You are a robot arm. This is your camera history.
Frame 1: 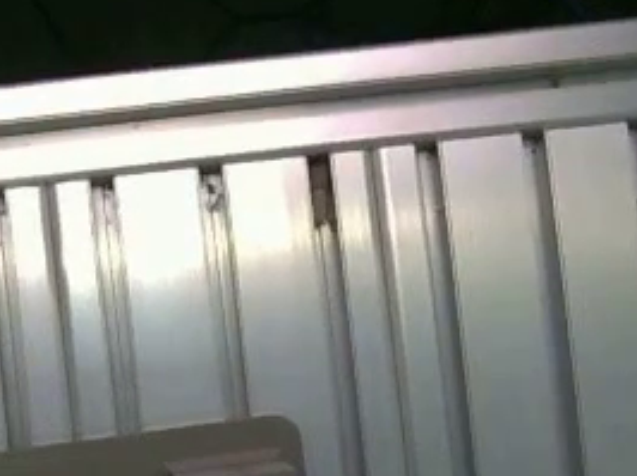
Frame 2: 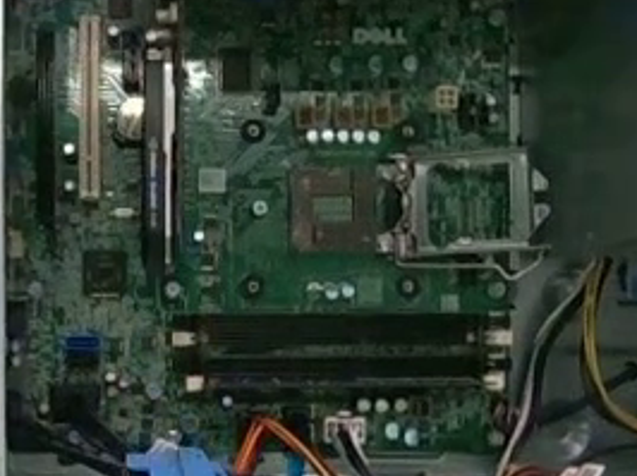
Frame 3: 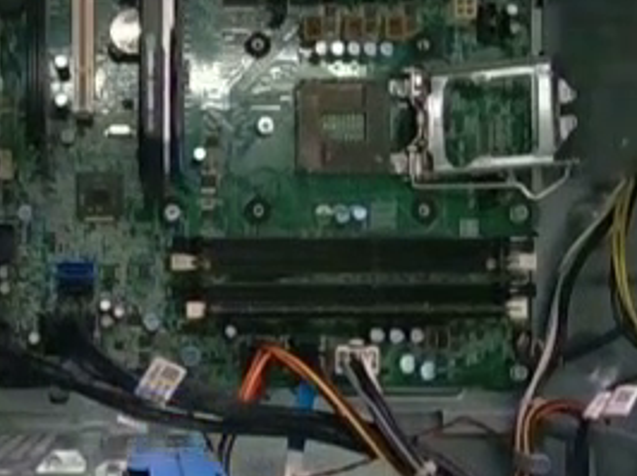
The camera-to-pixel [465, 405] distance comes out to 44.5cm.
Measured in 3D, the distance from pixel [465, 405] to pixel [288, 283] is 9.9cm.
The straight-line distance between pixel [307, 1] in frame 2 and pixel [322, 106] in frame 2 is 5.1cm.
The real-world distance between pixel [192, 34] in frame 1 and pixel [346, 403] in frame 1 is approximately 91.4cm.
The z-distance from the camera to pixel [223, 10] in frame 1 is 120.8cm.
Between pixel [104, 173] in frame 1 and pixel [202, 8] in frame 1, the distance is 89.8cm.
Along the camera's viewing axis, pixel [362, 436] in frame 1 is 35.1cm out.
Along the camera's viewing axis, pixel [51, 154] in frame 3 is 41.7cm out.
